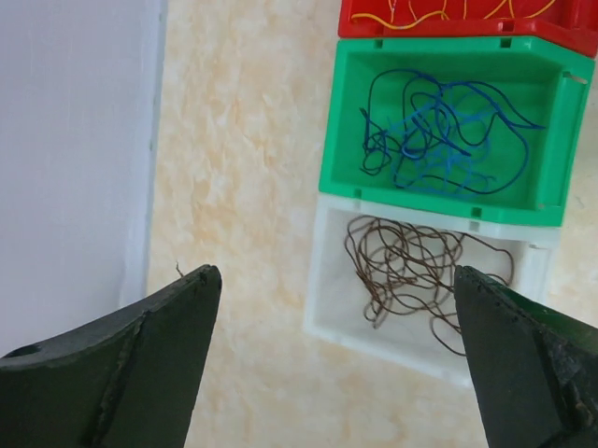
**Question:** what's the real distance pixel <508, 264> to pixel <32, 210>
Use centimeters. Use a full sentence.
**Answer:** The estimated distance from pixel <32, 210> to pixel <508, 264> is 48.4 cm.

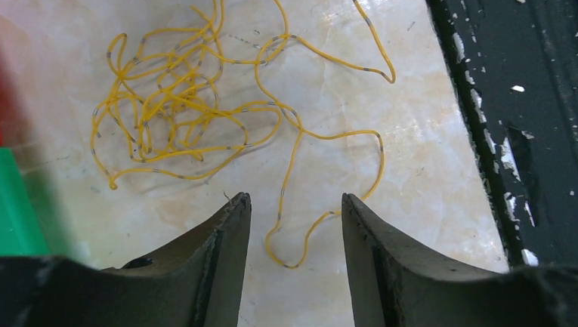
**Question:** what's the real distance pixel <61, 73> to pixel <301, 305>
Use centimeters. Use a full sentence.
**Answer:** The estimated distance from pixel <301, 305> to pixel <61, 73> is 20.3 cm.

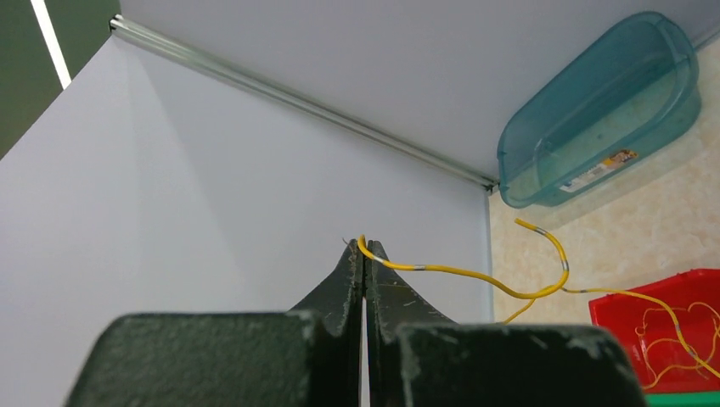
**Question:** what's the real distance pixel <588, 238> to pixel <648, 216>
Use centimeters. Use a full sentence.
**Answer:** The estimated distance from pixel <648, 216> to pixel <588, 238> is 10.1 cm.

